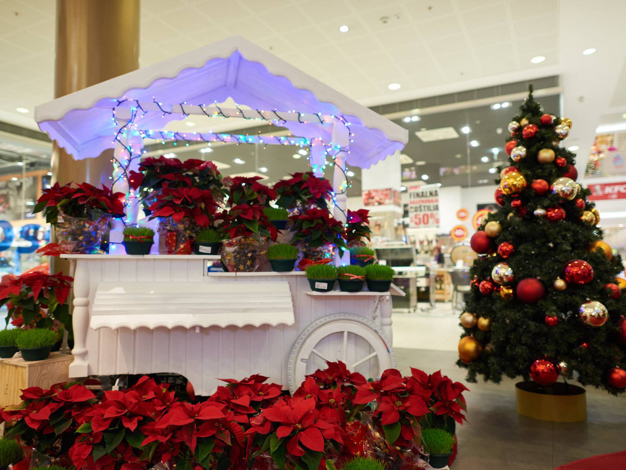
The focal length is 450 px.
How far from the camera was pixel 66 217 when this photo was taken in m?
2.20

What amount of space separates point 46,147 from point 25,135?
54 cm

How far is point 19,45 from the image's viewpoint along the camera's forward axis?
6.00 metres

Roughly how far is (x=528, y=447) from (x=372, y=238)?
5.88 metres

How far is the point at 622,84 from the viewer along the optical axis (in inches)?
289

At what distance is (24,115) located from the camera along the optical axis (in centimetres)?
871

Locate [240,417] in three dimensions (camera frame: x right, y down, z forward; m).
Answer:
(-0.24, 0.62, 1.51)

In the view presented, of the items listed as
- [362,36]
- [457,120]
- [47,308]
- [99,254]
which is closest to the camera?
[99,254]

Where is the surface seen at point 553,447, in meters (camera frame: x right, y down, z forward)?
(1.21, 1.07, 2.27)

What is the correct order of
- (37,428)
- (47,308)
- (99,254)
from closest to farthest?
(37,428)
(99,254)
(47,308)

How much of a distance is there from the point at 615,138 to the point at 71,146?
11342 mm

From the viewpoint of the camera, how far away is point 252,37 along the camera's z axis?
19.1ft

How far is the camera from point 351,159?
121 inches

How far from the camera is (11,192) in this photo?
9.53 meters

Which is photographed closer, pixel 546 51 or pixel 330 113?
pixel 330 113

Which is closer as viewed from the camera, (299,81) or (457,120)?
(299,81)

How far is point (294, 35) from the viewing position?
5779mm

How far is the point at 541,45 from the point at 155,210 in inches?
233

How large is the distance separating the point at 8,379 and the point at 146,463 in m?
1.31

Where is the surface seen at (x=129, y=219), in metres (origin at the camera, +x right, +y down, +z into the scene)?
(-1.05, -0.09, 2.56)

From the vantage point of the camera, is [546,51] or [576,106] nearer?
[546,51]

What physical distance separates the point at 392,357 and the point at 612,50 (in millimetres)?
6136

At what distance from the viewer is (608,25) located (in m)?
5.44
